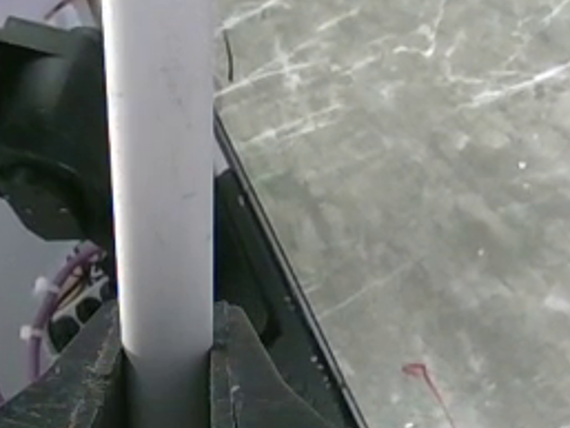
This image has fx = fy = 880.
1. Depth reading at pixel (253, 262)? [inches] A rough figure will do. Tell me briefly.
I'd estimate 18 inches.
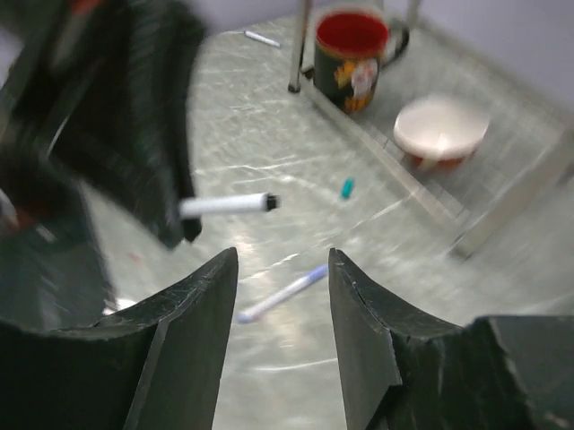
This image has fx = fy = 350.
2. Depth reading at pixel (342, 117)? [inches] A rough figure will do. Tell me briefly.
I'd estimate 21 inches.
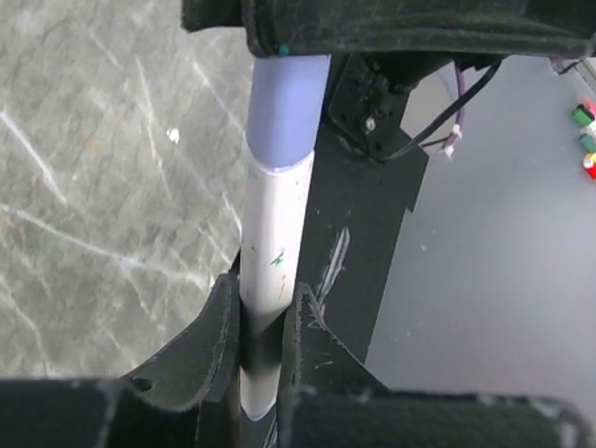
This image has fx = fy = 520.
3. Depth reading at pixel (494, 277)? [inches] A rough figure will do. Tell me briefly.
I'd estimate 19 inches.
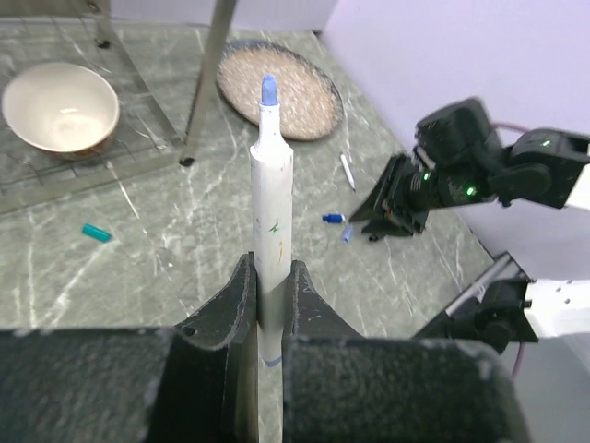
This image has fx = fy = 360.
4. Depth reading at pixel (232, 209)? [inches] A rough figure will do. Tell me briefly.
I'd estimate 21 inches.
